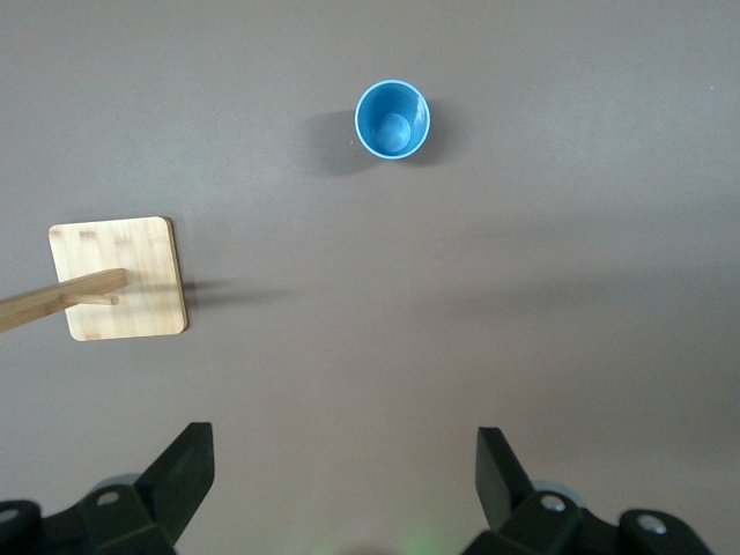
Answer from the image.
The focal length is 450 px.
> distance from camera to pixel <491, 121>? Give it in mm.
565mm
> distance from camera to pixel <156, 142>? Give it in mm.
569mm
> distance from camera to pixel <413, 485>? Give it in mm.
664mm
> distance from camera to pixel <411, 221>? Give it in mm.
589mm
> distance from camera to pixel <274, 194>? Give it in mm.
582mm
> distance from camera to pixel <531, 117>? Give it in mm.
564mm
